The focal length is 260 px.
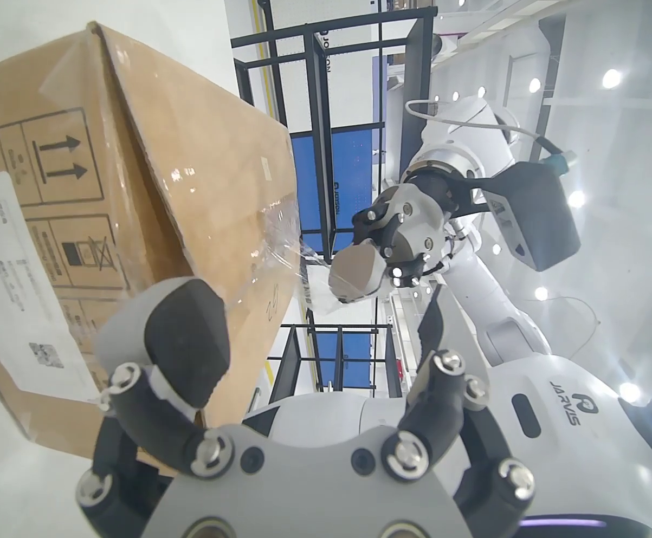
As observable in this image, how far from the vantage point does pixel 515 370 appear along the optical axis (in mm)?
441

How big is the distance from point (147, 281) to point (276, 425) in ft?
1.793

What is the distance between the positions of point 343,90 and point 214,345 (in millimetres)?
3067

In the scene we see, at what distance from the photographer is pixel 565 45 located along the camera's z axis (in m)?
3.542

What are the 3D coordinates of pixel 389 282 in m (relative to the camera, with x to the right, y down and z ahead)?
(0.055, 0.012, 0.227)

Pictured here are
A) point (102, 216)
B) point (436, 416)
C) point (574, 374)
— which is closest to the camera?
point (436, 416)

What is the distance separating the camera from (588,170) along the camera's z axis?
12.158 feet

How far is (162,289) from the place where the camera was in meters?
0.081

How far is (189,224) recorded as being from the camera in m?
0.121

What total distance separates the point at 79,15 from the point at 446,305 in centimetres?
38.5

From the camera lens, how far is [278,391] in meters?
1.460

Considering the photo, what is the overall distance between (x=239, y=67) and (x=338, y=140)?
1918 mm

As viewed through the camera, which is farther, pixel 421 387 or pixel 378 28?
pixel 378 28

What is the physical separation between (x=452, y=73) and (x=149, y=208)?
22.850ft

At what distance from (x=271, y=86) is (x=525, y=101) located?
13.997 ft

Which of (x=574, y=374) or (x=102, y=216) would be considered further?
(x=574, y=374)

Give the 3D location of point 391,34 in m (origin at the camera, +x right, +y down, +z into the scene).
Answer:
(0.610, -2.178, 2.398)

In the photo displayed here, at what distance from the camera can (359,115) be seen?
8.769ft

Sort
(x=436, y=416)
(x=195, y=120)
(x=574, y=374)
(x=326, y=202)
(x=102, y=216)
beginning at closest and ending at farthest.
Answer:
(x=436, y=416) < (x=102, y=216) < (x=195, y=120) < (x=574, y=374) < (x=326, y=202)

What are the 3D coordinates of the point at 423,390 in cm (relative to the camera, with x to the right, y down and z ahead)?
(2.9, 3.6, 7.6)

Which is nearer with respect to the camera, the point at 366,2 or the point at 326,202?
the point at 326,202

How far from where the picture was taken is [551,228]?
162 millimetres

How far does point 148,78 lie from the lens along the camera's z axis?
10.0 cm
